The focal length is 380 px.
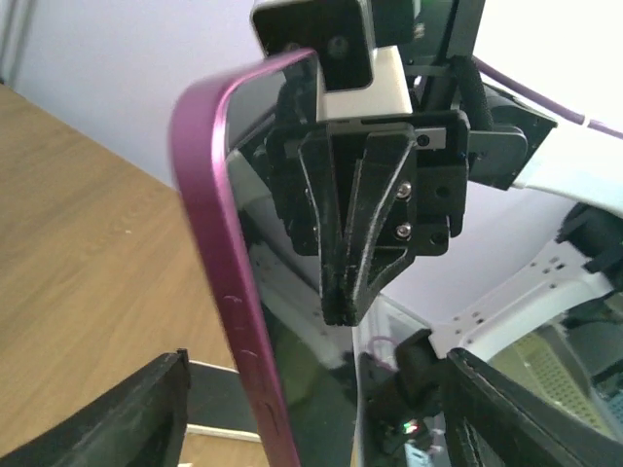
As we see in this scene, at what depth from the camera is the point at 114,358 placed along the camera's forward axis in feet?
1.26

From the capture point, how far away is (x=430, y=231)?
18.3cm

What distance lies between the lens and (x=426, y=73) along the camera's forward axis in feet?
0.75

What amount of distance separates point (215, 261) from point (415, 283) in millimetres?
775

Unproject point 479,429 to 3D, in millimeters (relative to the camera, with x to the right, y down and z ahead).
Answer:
(35, 39, 77)

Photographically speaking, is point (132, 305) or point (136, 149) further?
point (136, 149)

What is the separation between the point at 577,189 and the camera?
30.8 cm

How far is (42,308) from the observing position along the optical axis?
37.9 cm

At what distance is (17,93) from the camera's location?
1.969 feet

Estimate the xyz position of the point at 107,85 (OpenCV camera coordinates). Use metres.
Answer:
(-0.343, -0.258, 0.640)

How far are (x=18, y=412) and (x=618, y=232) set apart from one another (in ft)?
1.87

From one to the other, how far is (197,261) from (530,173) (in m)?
0.44

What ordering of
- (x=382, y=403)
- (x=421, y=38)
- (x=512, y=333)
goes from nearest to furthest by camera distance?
(x=421, y=38), (x=512, y=333), (x=382, y=403)

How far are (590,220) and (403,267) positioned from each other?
34.1 cm

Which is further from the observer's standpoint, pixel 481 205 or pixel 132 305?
pixel 481 205

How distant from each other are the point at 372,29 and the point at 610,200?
29.7cm

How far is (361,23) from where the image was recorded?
0.14 meters

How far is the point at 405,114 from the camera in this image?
0.18 metres

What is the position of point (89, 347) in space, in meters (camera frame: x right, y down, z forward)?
(-0.221, 0.110, 0.378)

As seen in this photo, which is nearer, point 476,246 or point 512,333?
point 512,333

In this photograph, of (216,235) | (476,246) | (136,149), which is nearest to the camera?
(216,235)

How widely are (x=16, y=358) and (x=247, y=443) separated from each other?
23.4 cm

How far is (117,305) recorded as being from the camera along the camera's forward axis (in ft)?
1.42
